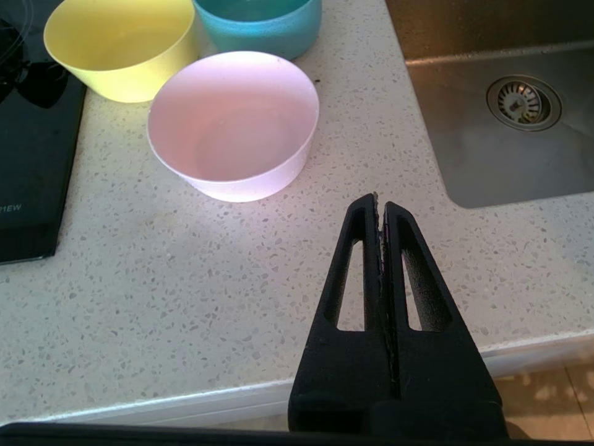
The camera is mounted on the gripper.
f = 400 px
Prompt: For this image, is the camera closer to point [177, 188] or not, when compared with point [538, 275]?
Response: no

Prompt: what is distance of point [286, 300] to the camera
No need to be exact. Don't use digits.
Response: two hundred sixty-nine millimetres

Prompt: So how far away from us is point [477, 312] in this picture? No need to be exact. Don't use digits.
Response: two hundred fifty-four millimetres

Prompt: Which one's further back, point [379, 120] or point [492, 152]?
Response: point [492, 152]

